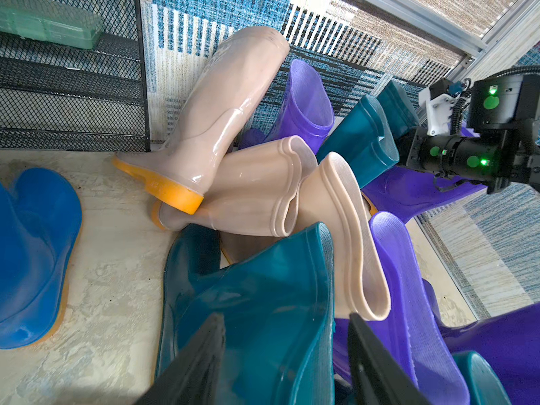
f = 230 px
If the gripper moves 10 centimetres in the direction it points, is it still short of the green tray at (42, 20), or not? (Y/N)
Y.
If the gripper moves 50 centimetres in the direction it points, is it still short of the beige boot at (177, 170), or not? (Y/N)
N.
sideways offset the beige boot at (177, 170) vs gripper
145 millimetres to the left.
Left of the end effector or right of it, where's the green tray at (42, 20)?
Left.
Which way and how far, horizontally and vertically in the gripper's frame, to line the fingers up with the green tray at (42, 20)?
215 millimetres to the left, 128 millimetres up.
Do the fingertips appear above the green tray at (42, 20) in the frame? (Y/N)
N.
